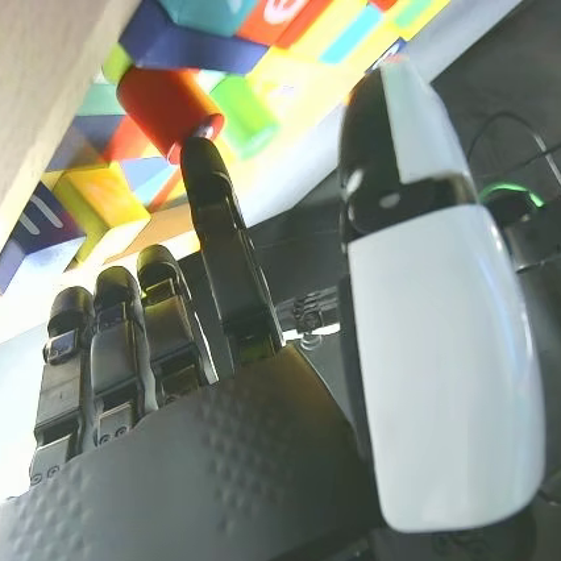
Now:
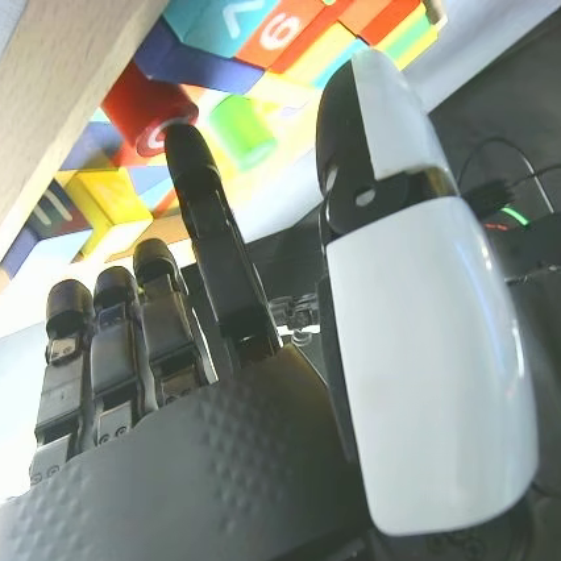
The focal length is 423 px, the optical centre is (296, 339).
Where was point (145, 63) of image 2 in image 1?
[136, 48]
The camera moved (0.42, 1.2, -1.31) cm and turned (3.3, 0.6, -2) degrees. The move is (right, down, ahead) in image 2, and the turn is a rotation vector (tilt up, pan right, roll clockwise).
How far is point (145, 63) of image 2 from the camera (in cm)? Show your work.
In image 1: (136, 48)
Lens distortion: too large to triangulate
Estimated depth: about 11.9 cm
